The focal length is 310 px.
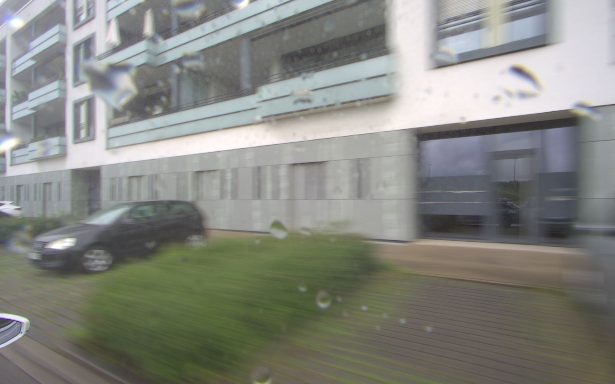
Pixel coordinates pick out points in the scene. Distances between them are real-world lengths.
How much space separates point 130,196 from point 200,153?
20.0 ft

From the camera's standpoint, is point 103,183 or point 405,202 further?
point 103,183

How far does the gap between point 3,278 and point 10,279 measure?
0.90 ft

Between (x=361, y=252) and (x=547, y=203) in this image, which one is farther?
(x=547, y=203)

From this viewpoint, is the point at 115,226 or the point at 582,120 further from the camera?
the point at 582,120

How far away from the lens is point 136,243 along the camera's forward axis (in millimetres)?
7224

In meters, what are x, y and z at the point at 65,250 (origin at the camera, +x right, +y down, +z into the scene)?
(-4.76, 0.99, 6.17)

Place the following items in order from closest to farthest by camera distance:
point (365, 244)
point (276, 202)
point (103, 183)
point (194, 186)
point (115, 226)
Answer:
point (365, 244) < point (115, 226) < point (276, 202) < point (194, 186) < point (103, 183)

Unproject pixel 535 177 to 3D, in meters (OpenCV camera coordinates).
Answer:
(6.15, -0.53, 8.51)

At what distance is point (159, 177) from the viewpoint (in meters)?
15.6

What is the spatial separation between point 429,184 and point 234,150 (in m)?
7.61

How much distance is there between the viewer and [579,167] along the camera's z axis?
806 cm

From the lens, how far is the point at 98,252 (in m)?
6.59

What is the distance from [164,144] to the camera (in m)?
15.4

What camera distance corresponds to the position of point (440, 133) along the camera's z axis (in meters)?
9.72

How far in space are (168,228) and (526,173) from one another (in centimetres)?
959

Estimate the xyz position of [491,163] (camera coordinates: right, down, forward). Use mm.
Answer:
(5270, -948, 9028)

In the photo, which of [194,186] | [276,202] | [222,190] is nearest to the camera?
[276,202]

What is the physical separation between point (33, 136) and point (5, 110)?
350cm

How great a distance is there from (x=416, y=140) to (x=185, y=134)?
34.2 ft

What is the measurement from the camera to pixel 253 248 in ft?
16.2

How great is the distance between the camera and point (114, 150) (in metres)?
17.9

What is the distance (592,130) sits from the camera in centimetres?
711
